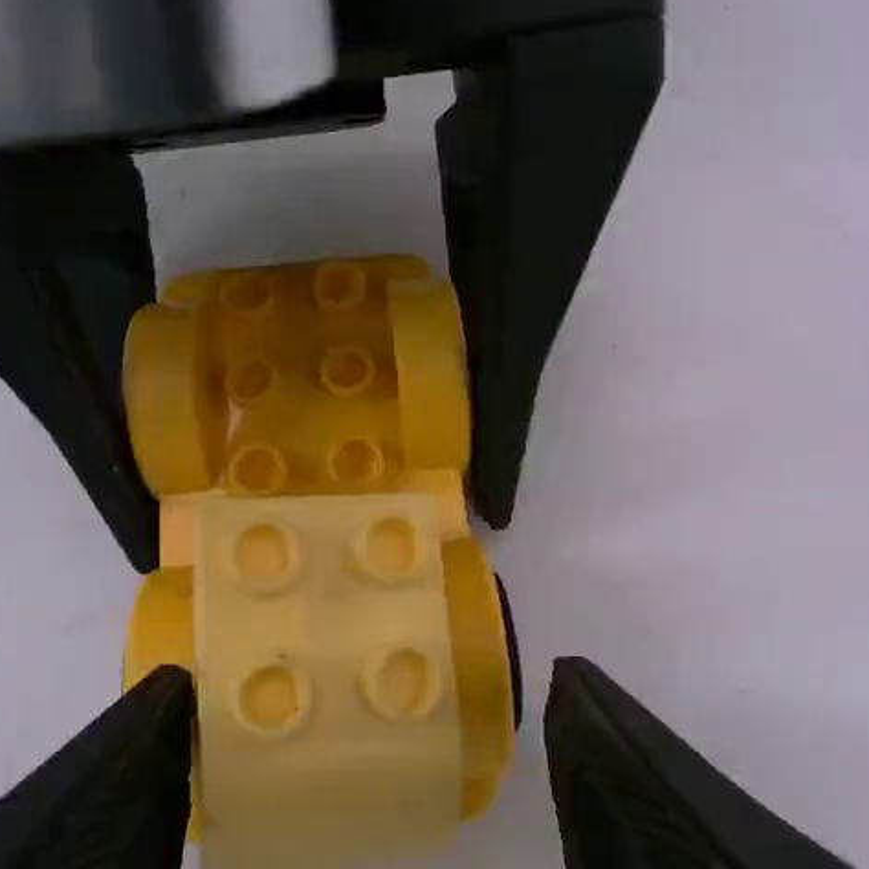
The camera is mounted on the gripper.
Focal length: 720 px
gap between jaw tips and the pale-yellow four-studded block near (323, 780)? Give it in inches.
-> 0.5 inches
